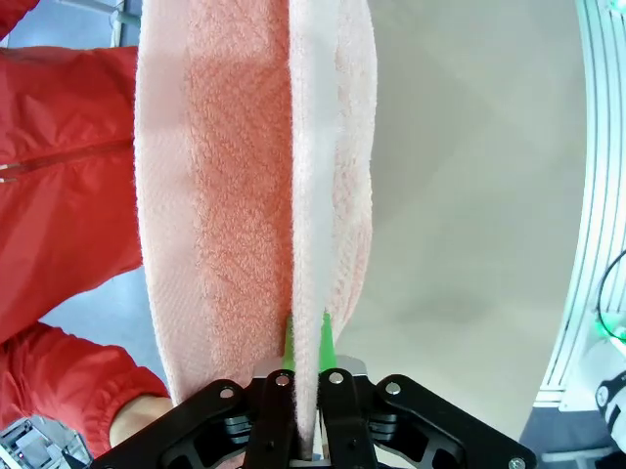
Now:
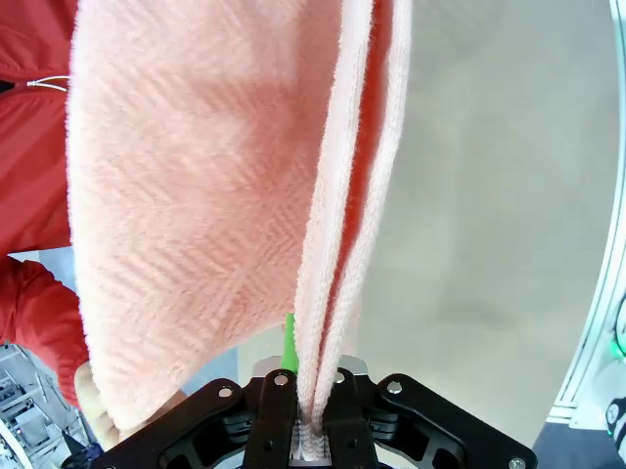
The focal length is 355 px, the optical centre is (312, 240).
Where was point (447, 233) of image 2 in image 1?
[408, 227]
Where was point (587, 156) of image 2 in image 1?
[553, 134]
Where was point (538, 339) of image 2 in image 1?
[515, 329]
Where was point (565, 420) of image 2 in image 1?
[554, 404]
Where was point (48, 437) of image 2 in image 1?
[50, 458]
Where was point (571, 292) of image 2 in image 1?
[546, 278]
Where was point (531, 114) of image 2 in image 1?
[489, 95]
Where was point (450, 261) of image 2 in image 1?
[413, 256]
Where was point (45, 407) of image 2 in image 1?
[43, 428]
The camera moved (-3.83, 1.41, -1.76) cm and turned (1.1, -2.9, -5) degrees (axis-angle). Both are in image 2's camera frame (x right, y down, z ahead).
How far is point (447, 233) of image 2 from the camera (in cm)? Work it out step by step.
Same point in image 1: (408, 227)
Lens distortion: too large to triangulate
Depth ≈ 48.8 cm
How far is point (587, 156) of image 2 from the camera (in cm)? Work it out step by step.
Same point in image 1: (553, 134)
Lens distortion: too large to triangulate
Depth ≈ 38.8 cm
